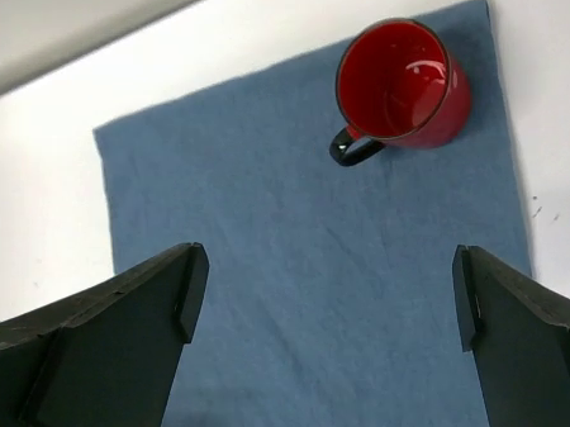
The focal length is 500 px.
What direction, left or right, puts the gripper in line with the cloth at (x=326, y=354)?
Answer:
left
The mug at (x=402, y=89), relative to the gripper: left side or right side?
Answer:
right
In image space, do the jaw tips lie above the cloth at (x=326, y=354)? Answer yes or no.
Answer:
Yes.
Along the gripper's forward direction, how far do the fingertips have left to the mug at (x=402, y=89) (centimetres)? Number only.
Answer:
27.1
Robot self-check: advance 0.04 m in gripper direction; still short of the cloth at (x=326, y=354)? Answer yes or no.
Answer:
Yes.
